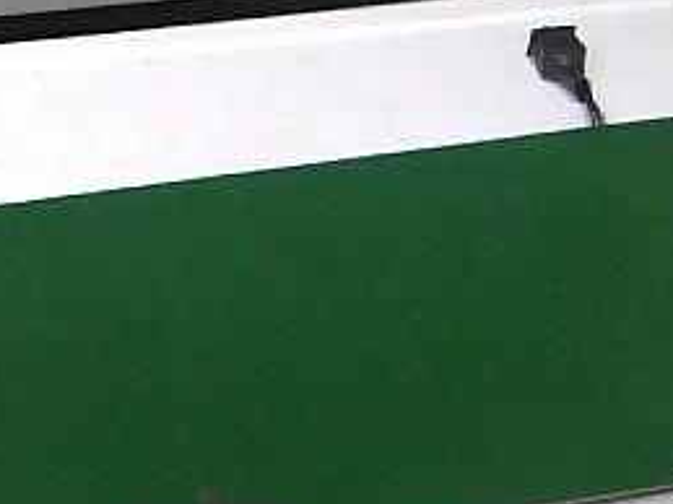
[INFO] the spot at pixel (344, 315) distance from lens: 405 mm
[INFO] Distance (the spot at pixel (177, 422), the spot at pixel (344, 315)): 67 mm
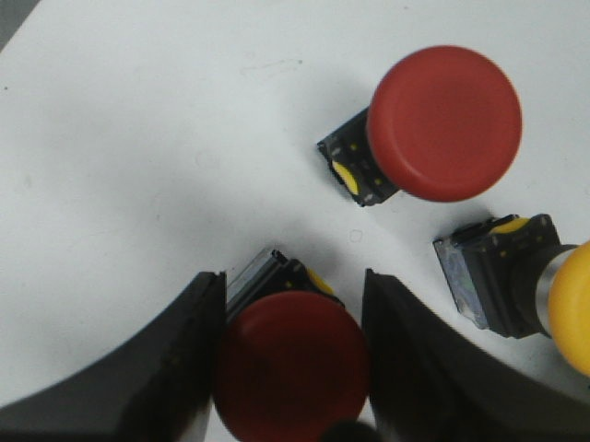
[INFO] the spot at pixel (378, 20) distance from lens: 183 mm
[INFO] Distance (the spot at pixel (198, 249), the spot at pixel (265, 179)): 38 mm
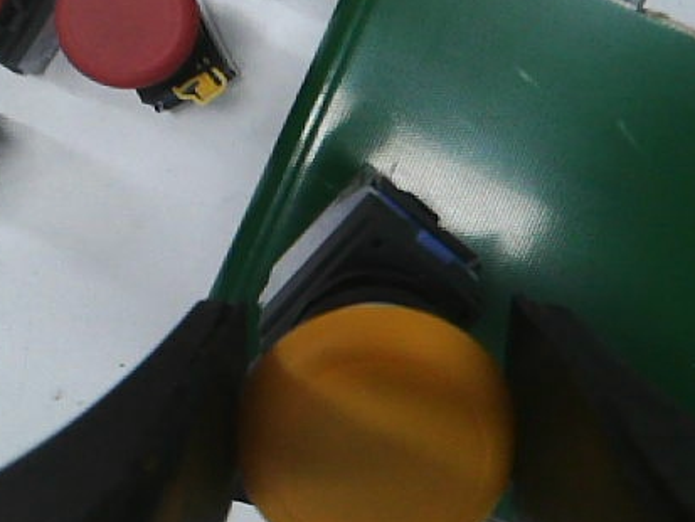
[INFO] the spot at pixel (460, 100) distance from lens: 228 mm
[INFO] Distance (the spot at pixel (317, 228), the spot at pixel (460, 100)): 82 mm
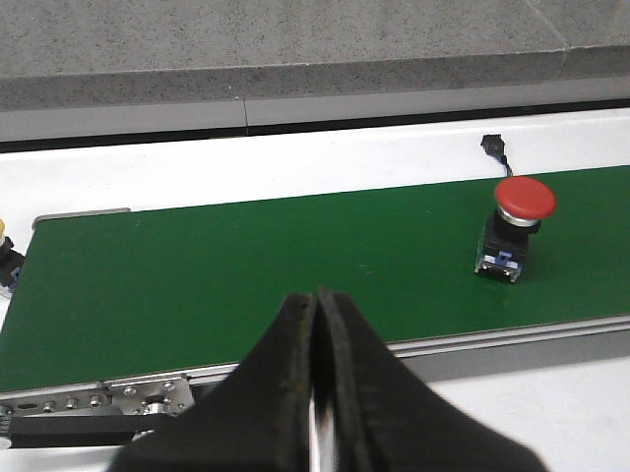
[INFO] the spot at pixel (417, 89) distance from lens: 566 mm
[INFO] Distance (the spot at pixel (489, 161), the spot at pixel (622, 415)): 291 mm
